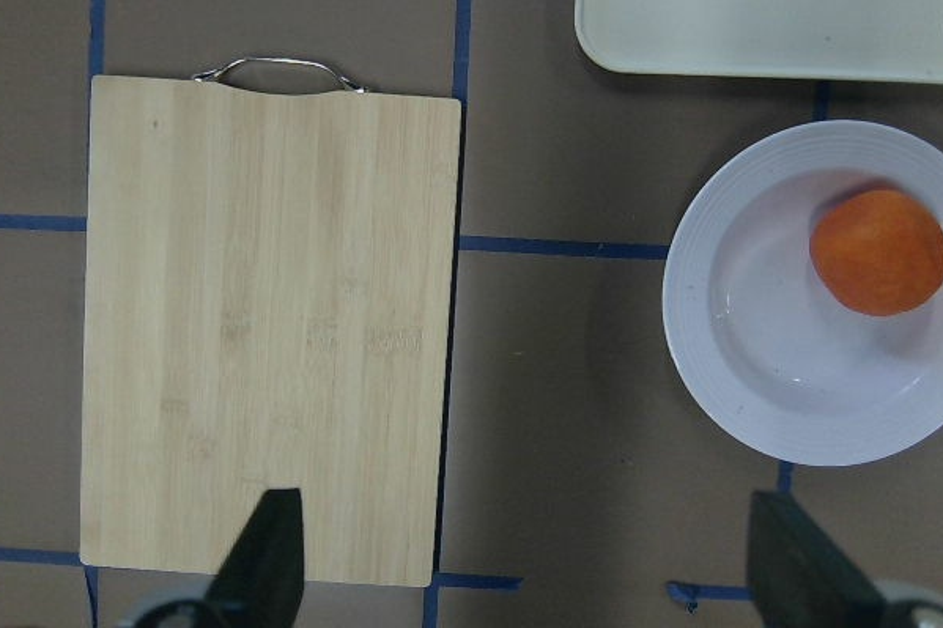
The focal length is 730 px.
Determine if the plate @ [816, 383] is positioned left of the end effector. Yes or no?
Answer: No.
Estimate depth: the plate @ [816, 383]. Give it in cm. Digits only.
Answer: 49.4
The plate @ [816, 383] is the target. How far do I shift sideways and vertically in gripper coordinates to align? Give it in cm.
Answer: right 22.4 and down 6.8
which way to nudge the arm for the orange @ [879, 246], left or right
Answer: right
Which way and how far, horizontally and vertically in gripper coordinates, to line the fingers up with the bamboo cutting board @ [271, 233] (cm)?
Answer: left 14.2 and up 3.3
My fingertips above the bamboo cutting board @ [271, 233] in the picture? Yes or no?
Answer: No.
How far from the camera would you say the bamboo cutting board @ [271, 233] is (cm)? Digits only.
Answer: 48.8
